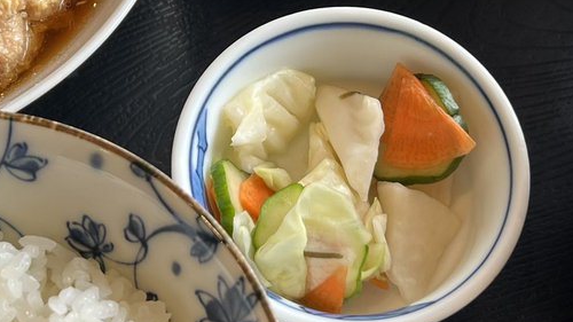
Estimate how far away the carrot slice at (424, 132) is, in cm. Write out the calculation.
Endpoints: (401, 65), (401, 184)
Real size ≈ 3.3 cm
Size in pixels = 184 − 65 = 119 px
Focal length ≈ 1070 px
Depth = focal length × real size ÷ size in pixels = 1070 × 3.3 ÷ 119 = 29.7 cm
